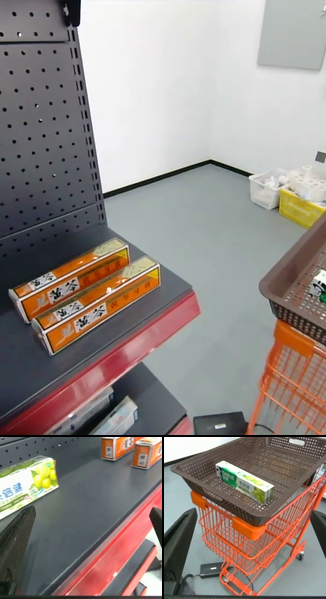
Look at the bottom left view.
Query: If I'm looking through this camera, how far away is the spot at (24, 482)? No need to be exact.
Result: ~18 centimeters.
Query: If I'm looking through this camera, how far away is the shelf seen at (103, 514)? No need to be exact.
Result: ~19 centimeters.
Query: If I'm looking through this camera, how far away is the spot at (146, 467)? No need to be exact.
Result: ~27 centimeters.
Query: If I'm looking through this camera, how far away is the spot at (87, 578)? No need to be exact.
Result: ~15 centimeters.
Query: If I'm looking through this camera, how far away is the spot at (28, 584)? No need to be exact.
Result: ~13 centimeters.
